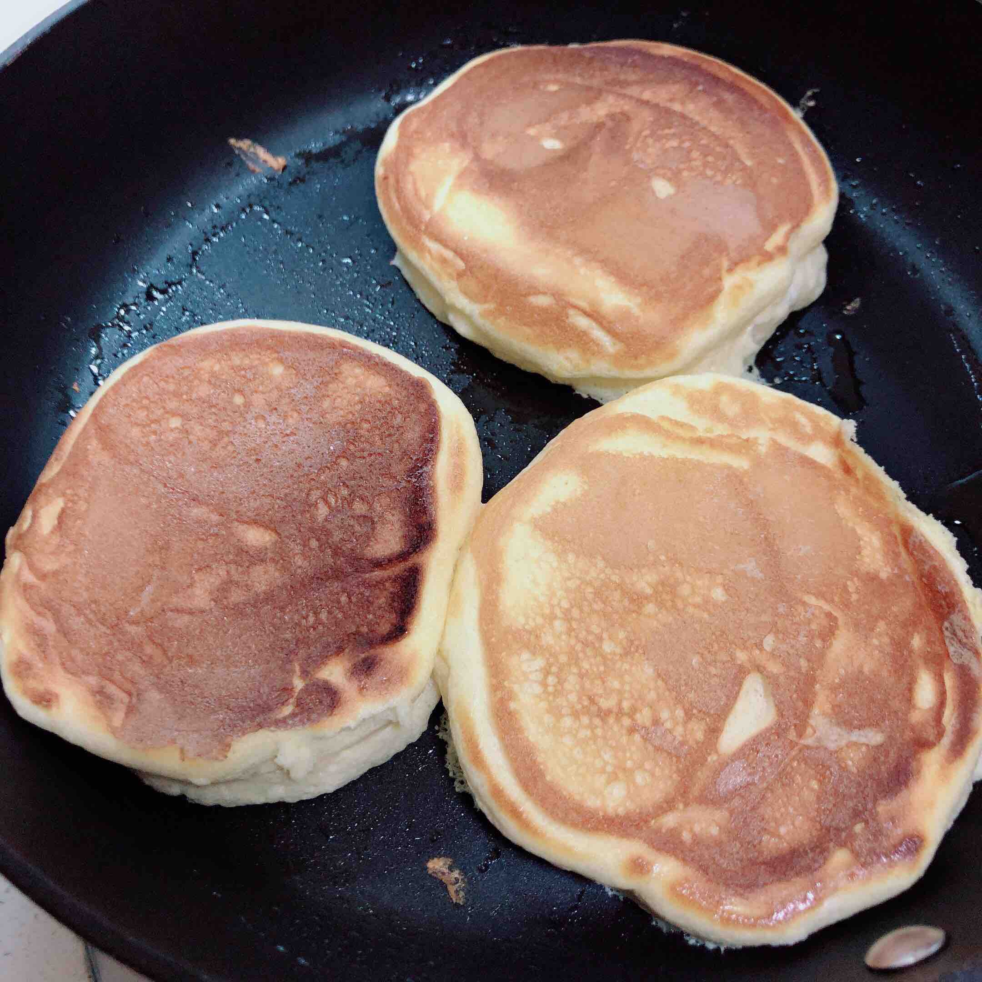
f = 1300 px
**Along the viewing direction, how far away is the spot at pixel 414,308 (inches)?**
12 in

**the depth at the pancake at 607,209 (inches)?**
11 in

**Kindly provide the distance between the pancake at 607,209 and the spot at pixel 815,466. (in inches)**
3 in

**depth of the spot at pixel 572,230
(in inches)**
11 in

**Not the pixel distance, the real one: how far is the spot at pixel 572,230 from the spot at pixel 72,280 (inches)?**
5 in

